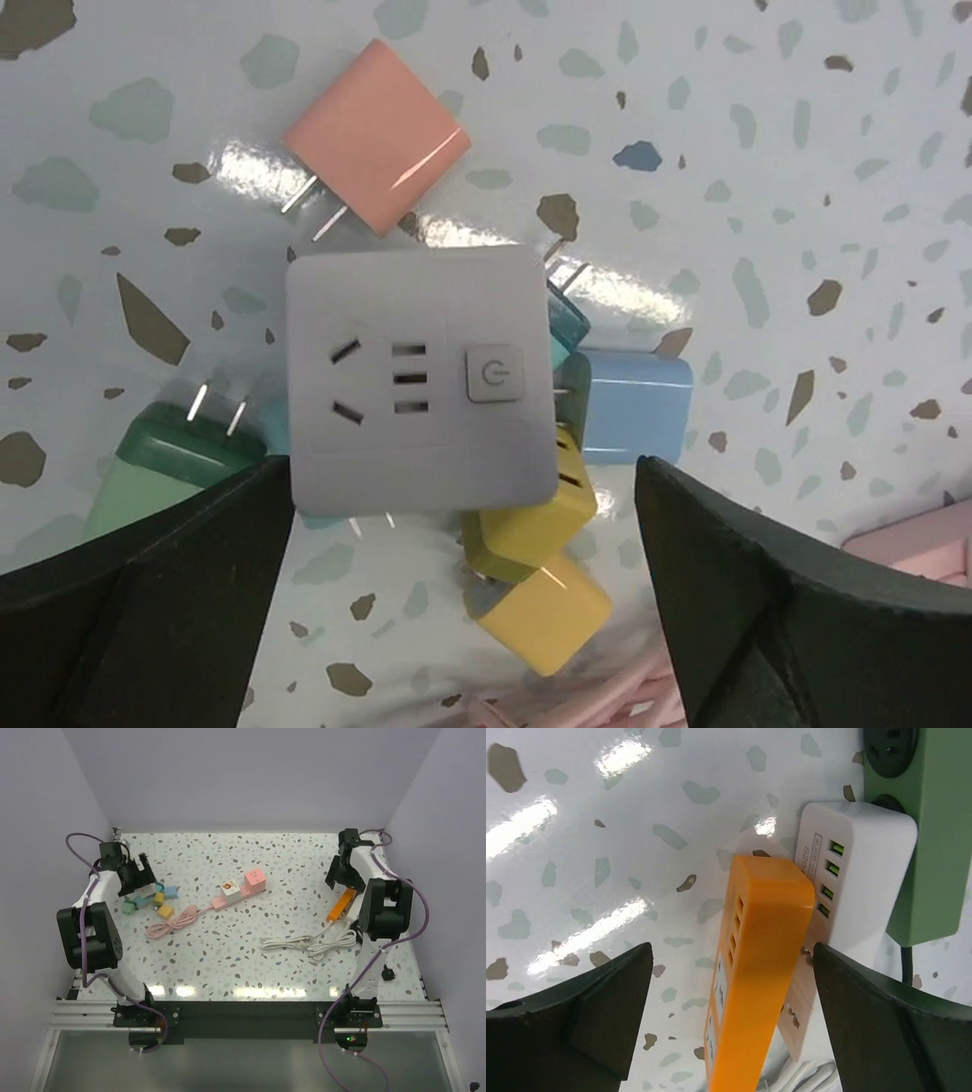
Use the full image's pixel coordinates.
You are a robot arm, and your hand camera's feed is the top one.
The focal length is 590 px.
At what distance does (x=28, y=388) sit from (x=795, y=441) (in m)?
0.303

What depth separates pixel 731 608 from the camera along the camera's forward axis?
0.090 meters

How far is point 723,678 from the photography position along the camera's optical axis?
0.093 m

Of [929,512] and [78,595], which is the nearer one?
[78,595]

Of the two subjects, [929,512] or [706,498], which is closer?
[706,498]

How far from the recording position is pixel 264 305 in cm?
20.2

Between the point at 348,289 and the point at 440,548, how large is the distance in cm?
14.8

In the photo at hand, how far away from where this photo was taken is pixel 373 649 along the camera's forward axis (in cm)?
24.0

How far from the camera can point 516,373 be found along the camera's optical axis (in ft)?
0.396

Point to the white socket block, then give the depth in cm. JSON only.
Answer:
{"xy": [418, 379], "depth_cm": 11.9}

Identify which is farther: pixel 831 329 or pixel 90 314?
pixel 831 329

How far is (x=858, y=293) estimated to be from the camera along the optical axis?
265 mm

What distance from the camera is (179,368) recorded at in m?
0.199

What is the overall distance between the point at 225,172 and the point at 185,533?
5.34 inches

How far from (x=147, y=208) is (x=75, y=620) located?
15.4 centimetres

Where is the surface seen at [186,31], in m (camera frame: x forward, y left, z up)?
(0.179, 0.095, 0.103)

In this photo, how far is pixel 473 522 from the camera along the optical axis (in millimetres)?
208

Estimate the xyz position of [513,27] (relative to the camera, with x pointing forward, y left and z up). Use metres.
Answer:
(0.203, -0.006, 0.119)
